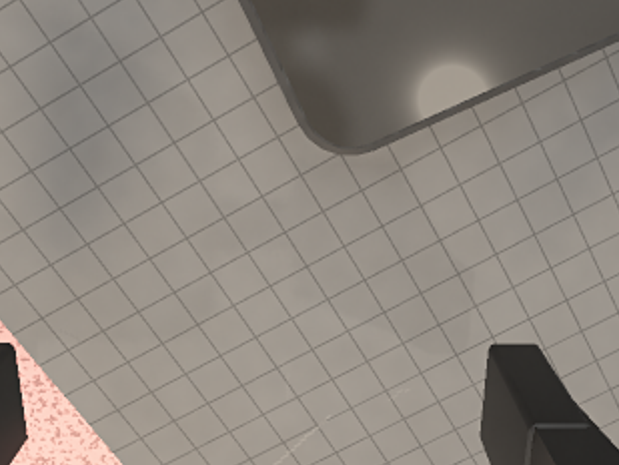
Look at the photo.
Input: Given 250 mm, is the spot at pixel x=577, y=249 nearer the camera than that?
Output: yes
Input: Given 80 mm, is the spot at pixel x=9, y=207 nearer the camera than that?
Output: no
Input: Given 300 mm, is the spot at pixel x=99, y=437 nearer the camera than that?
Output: yes
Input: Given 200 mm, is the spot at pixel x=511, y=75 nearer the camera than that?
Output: yes
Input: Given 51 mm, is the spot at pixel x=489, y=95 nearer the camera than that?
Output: no
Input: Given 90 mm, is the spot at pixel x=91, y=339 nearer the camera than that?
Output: no
